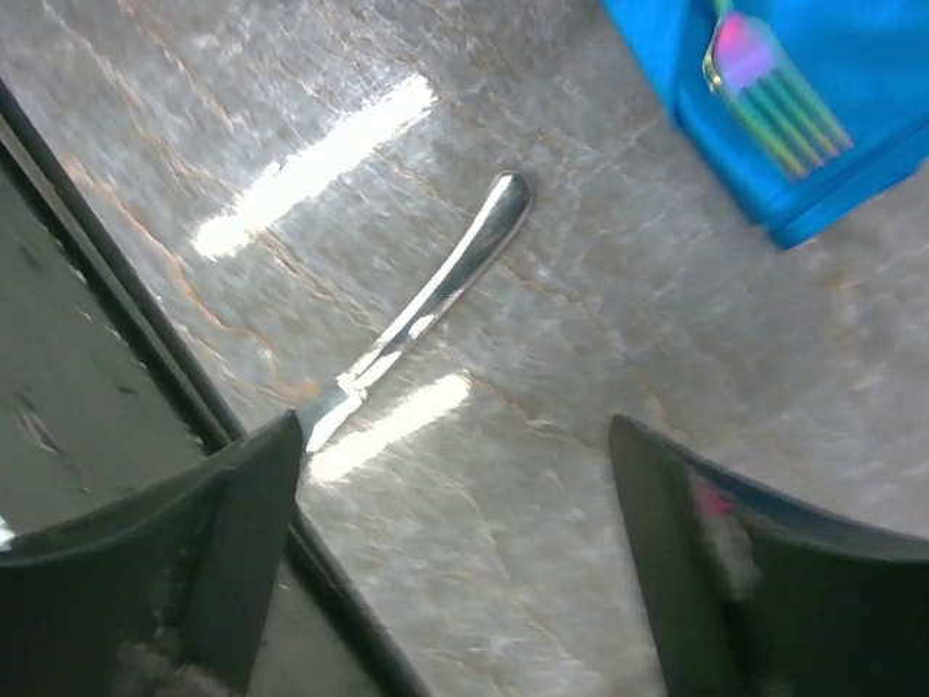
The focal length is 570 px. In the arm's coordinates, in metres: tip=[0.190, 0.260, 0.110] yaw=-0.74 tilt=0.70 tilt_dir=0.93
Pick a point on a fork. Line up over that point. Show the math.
Fork: pixel (746, 66)
Going straight down, the gripper lands at: (475, 358)
Offset right in the picture ≈ 0.098 m
Offset up in the picture ≈ 0.110 m
Picture right, in the arm's axes = (cos(yaw), sin(yaw)) = (cos(-0.74), sin(-0.74)) = (0.738, -0.674)
Picture up, in the arm's axes = (-sin(yaw), cos(yaw)) = (0.674, 0.738)
Move = offset right × picture right + offset up × picture up = 0.098 × (0.738, -0.674) + 0.110 × (0.674, 0.738) = (0.146, 0.015) m
Goal = tip + move = (0.190, 0.260) + (0.146, 0.015) = (0.336, 0.275) m
Distance to move = √(0.146² + 0.015²) = 0.147 m
Lined up before the move (within 0.02 m)? 0.147 ≥ 0.02, so no
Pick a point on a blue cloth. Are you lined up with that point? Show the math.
Blue cloth: pixel (860, 51)
Going straight down, the gripper lands at: (475, 358)
Offset right in the picture ≈ 0.133 m
Offset up in the picture ≈ 0.112 m
Picture right, in the arm's axes = (cos(yaw), sin(yaw)) = (cos(-0.74), sin(-0.74)) = (0.738, -0.674)
Picture up, in the arm's axes = (-sin(yaw), cos(yaw)) = (0.674, 0.738)
Move = offset right × picture right + offset up × picture up = 0.133 × (0.738, -0.674) + 0.112 × (0.674, 0.738) = (0.174, -0.007) m
Goal = tip + move = (0.190, 0.260) + (0.174, -0.007) = (0.364, 0.253) m
Distance to move = √(0.174² + (-0.007)²) = 0.174 m
Lined up (within 0.02 m)? 0.174 ≥ 0.02, so no
